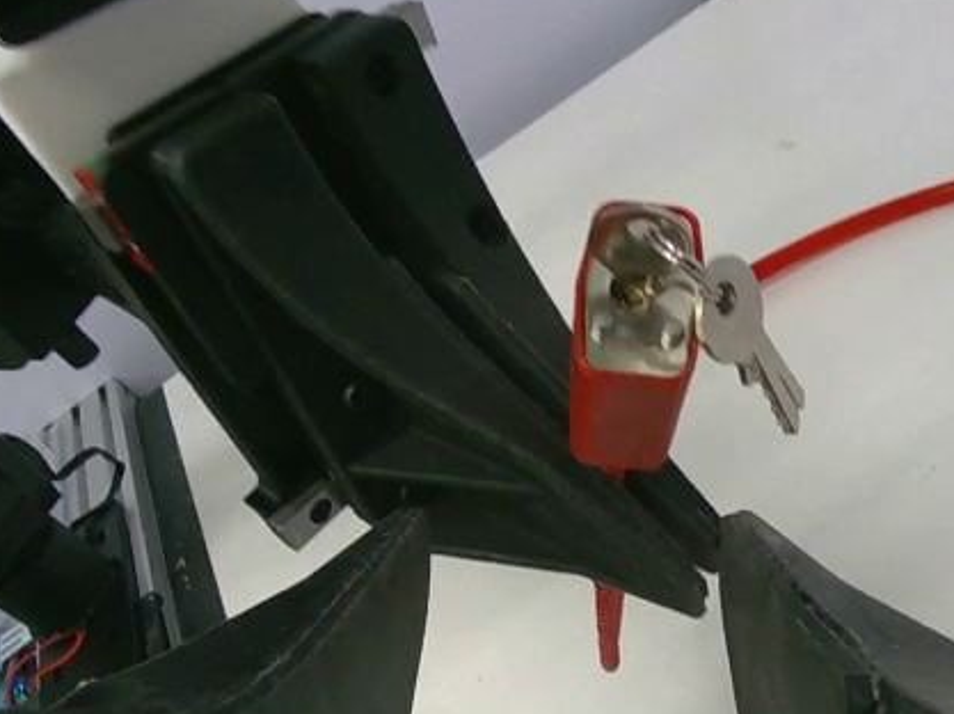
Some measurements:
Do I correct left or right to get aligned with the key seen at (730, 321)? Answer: Right.
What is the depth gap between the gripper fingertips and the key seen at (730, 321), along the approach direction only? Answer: 1.4 cm.
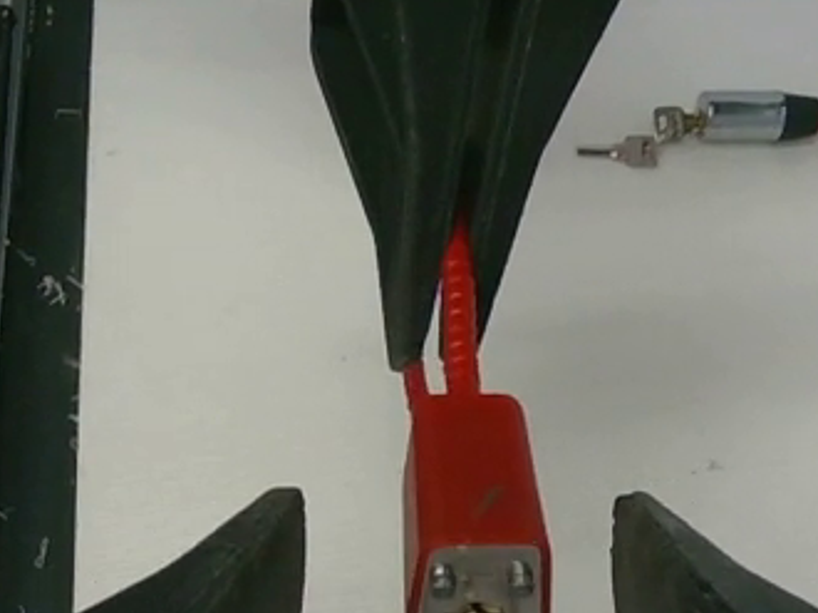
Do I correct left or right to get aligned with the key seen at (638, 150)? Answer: Right.
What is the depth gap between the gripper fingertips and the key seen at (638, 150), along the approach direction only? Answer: 32.6 cm.
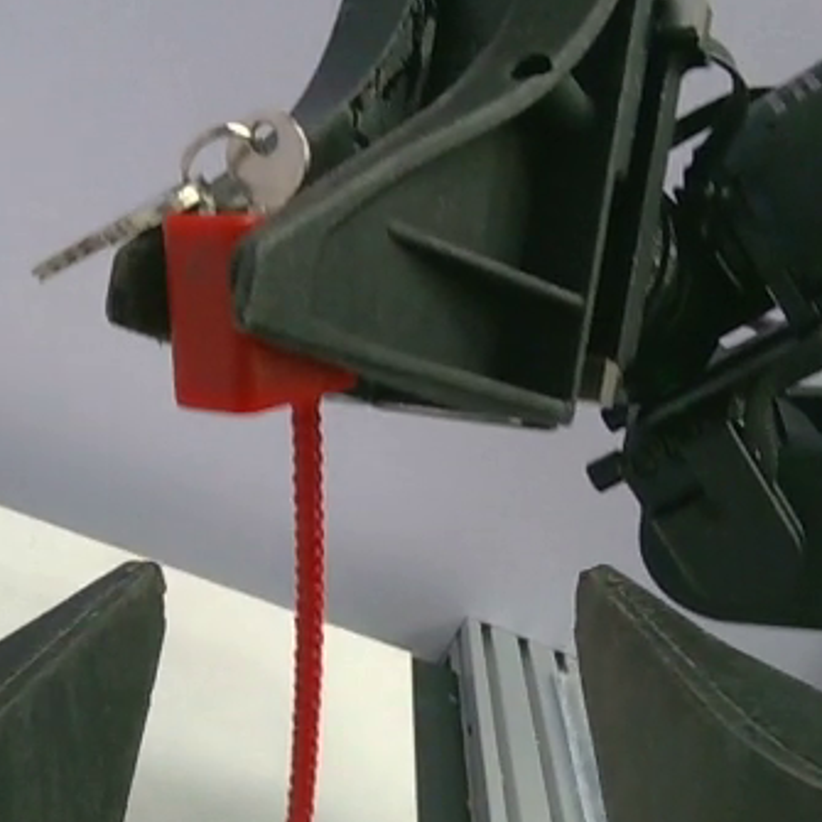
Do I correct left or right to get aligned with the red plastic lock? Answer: Left.
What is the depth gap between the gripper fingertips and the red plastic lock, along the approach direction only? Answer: 1.9 cm.
